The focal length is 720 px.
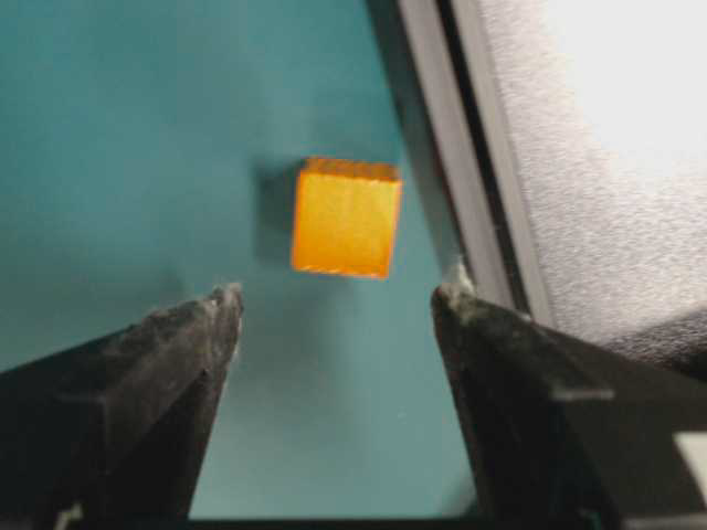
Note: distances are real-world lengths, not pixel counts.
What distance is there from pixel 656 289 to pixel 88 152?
0.593 feet

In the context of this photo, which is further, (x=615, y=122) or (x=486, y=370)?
(x=615, y=122)

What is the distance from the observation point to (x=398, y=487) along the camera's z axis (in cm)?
24.6

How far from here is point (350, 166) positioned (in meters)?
0.21

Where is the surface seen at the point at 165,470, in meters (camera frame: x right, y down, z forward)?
(-0.031, 0.033, 0.120)

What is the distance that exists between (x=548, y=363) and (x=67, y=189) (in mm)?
160

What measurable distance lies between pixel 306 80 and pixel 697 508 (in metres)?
0.16

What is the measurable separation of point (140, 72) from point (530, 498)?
0.16m

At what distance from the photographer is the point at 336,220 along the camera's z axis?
19.3 cm

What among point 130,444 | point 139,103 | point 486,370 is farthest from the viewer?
point 139,103

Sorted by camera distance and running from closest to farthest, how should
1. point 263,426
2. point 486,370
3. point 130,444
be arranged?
1. point 130,444
2. point 486,370
3. point 263,426

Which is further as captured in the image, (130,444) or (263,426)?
(263,426)

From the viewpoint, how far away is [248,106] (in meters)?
0.21

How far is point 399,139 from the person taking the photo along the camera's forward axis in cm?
21.3

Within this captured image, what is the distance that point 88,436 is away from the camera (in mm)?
84

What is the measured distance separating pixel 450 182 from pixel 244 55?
6.9 centimetres

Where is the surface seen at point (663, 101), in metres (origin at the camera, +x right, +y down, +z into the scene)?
(0.094, -0.052, 0.214)

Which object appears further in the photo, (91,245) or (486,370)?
(91,245)

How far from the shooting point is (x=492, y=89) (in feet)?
0.66

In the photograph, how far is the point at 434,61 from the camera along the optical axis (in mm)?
199

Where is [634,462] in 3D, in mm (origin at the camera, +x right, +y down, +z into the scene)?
(31, 20, 78)

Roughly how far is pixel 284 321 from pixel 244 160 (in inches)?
2.04

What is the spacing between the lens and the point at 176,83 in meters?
0.20
